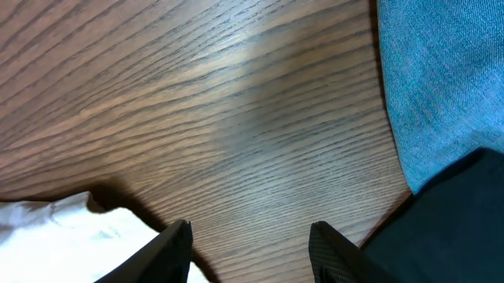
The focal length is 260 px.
Q: After going 9 centimeters forward, am I still short of the light blue garment @ (x=440, y=79)? Answer yes or no.
A: no
Q: Measure the sideways offset of the light blue garment @ (x=440, y=79) from the jaws.
A: 10.4 centimeters right.
Q: Compute the up-down displacement of the light blue garment @ (x=440, y=79) from the gripper's pointing axis in the gripper's own frame.
A: Shift 4.4 centimeters up to line up.
